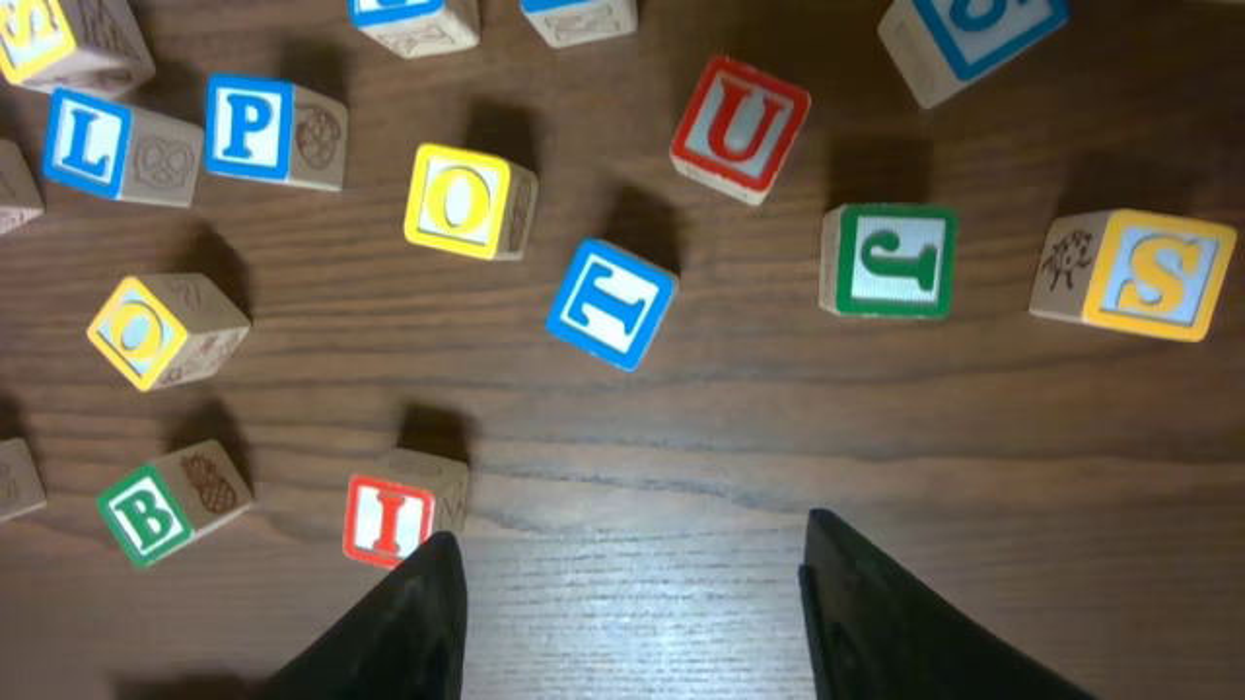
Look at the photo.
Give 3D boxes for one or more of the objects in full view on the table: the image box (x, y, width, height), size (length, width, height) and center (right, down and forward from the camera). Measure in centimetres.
1. wooden letter block: [1029, 210, 208, 132], [3.3, 3.0, 3.1], [13.8, -2.1, 17.7] cm
2. wooden letter block: [405, 144, 134, 117], [3.4, 3.0, 3.1], [-4.5, -4.6, 20.1] cm
3. wooden letter block: [204, 74, 144, 117], [3.4, 3.0, 3.0], [-11.2, -7.1, 20.8] cm
4. wooden letter block: [88, 274, 163, 117], [3.4, 3.3, 3.1], [-15.8, -0.8, 22.3] cm
5. wooden letter block: [97, 439, 156, 129], [3.3, 3.1, 3.0], [-16.3, 5.6, 23.3] cm

